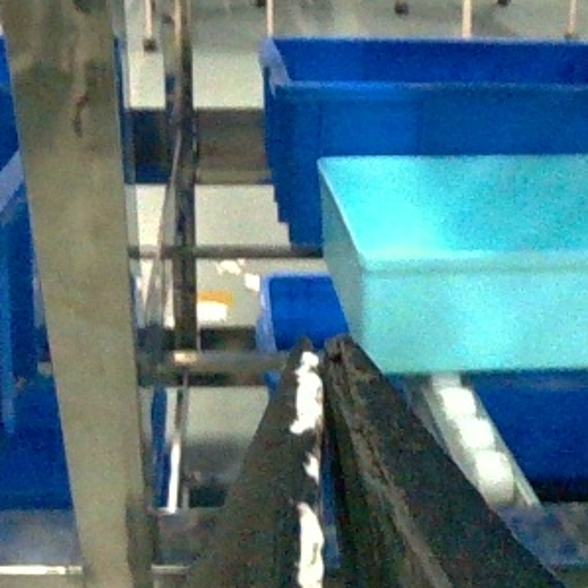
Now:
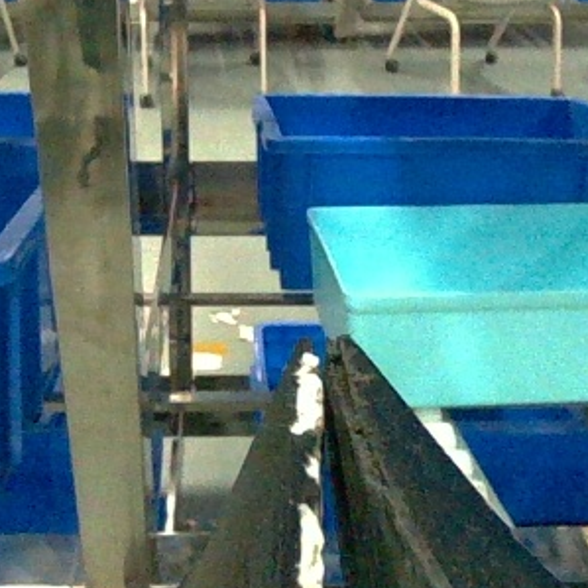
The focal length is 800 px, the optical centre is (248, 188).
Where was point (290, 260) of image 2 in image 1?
[299, 212]
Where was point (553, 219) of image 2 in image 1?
[578, 171]
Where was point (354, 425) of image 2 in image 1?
on the gripper
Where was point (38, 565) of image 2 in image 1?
[32, 545]
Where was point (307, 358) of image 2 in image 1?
on the gripper
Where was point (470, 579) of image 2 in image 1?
on the gripper
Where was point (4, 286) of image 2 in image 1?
out of view
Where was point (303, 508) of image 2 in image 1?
on the gripper
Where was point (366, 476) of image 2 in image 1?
on the gripper
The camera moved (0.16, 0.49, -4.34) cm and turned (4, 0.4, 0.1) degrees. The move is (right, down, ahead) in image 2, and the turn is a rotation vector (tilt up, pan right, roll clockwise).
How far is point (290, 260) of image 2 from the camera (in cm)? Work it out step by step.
Same point in image 1: (299, 212)
Lens distortion: small
With the camera's turn undone = (299, 212) rotated by (-4, -0.4, -0.1) degrees = (294, 268)
Shift in y = 268 - 260 = 8 px, too small to triangulate
Depth by eye ~ 85.6 cm
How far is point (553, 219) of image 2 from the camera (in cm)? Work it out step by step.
Same point in image 1: (578, 171)
Lens distortion: small
With the camera's turn undone = (578, 171) rotated by (-4, -0.4, -0.1) degrees = (572, 226)
Shift in x = 572 - 553 = 19 px
Pixels from centre = 572 - 248 = 324 px
Depth = (focal length * move right - pixels from centre * move ahead) / shift = (800 * 0.16 - 324 * (-4.34)) / 19 = (128 - (-1406.16)) / 19 = 1534.16 / 19 = 80.7 cm
